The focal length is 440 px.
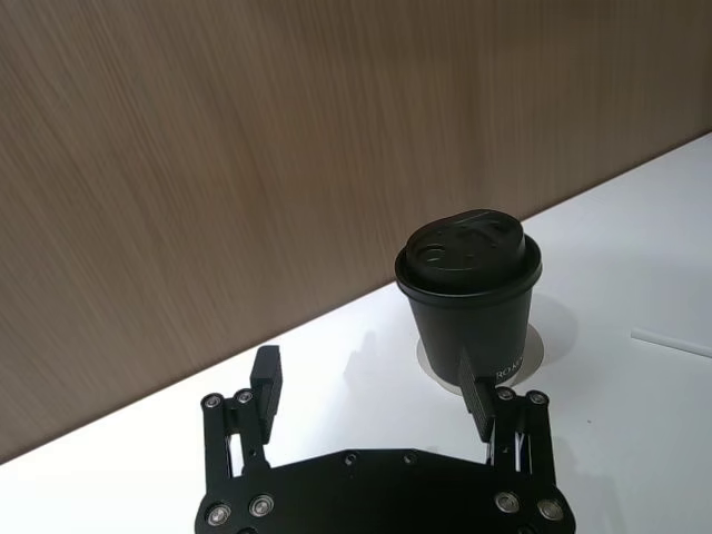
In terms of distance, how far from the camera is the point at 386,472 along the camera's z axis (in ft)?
0.380

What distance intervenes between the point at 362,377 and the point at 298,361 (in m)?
0.064

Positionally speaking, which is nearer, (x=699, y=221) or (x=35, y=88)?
(x=35, y=88)

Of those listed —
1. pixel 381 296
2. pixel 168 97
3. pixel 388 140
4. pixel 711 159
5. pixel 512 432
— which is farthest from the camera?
pixel 711 159

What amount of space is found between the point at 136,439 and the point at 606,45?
0.591m

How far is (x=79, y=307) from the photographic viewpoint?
0.330 meters

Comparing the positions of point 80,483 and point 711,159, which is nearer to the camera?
point 80,483

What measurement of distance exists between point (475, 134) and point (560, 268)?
0.154m

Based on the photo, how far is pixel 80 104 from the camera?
0.928 feet

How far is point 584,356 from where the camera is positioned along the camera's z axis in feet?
1.023

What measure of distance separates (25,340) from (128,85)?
0.203 meters

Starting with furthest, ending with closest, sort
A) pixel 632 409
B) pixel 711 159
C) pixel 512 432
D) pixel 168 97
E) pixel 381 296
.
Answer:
pixel 711 159
pixel 381 296
pixel 168 97
pixel 632 409
pixel 512 432

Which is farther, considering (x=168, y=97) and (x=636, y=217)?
(x=636, y=217)

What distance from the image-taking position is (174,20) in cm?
28.8

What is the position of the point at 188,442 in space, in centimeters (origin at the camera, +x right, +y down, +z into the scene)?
(-12.5, 13.0, 32.7)

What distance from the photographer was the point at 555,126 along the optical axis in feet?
1.566

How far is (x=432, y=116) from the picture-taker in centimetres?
40.3

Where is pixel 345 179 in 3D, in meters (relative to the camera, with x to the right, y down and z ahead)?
(-0.008, -0.079, 0.388)

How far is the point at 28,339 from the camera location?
32.3cm

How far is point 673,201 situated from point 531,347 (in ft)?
0.961

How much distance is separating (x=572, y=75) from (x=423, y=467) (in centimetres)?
47.8

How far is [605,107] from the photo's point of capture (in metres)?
0.500

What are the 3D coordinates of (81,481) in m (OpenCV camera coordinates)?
(-0.200, 0.155, 0.317)
